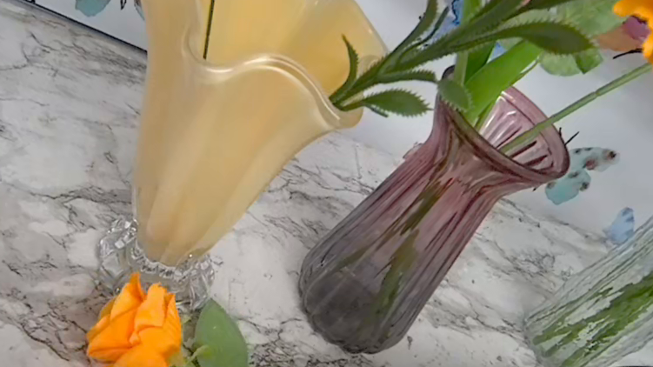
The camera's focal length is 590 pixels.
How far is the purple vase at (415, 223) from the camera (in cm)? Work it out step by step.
True size ≈ 22.2 cm
Edges: (313, 327), (533, 105)
Size in the image = √((533 - 313)² + (327 - 105)²) = 313 px
Distance from the camera = focal length · true size / size in the image = 590 · 22.2 / 313 = 41.8 cm
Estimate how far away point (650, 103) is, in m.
0.69
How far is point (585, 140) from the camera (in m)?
0.73
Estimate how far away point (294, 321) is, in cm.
48.0
